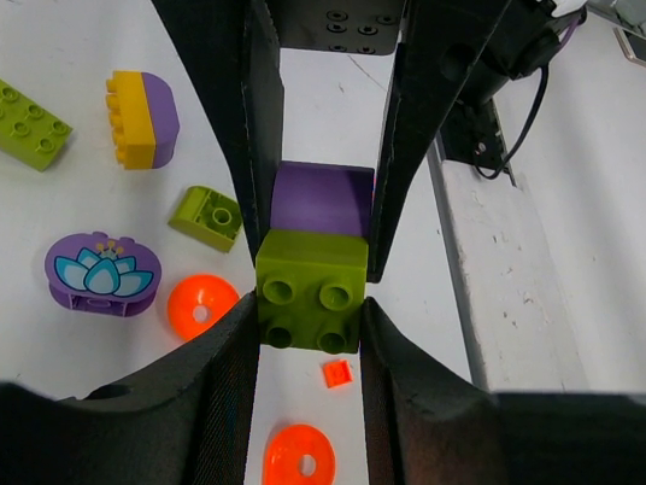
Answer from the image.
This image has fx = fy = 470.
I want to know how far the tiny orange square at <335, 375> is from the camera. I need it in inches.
13.1 in
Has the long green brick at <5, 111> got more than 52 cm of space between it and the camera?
no
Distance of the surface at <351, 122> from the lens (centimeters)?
45.6 cm
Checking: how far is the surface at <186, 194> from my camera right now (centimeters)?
33.8 cm
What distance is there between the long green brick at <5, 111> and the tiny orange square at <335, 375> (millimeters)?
273 mm
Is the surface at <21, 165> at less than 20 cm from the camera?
no
